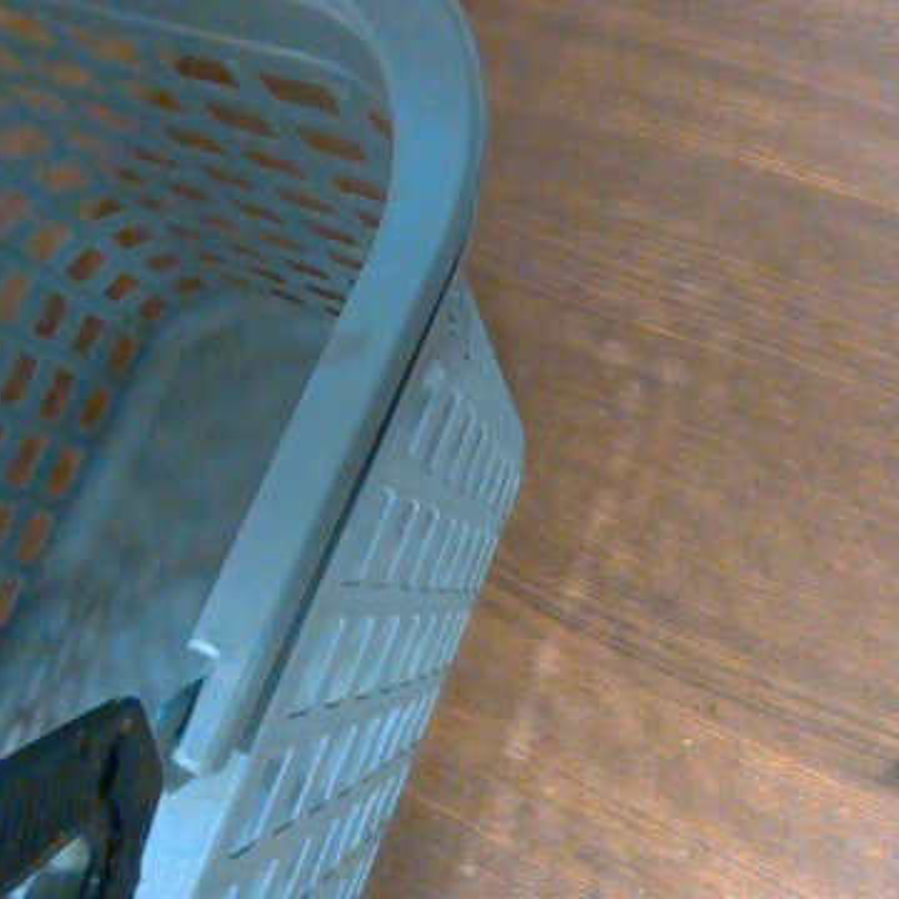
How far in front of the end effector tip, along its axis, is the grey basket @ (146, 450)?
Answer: 12.7 in
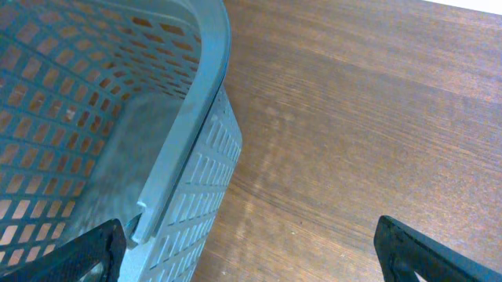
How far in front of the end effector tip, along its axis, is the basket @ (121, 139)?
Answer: 12.8 in
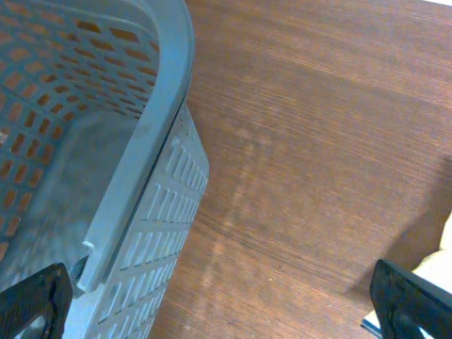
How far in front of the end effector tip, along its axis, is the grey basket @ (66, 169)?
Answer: 12.7 in
